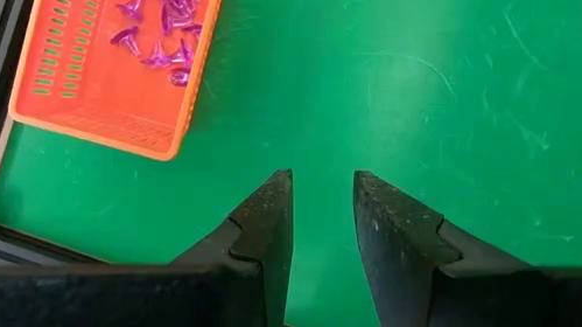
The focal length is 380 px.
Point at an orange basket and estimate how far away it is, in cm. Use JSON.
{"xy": [89, 94], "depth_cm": 29.1}
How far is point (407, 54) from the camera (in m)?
0.29
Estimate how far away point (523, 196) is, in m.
0.29
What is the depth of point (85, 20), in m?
0.28
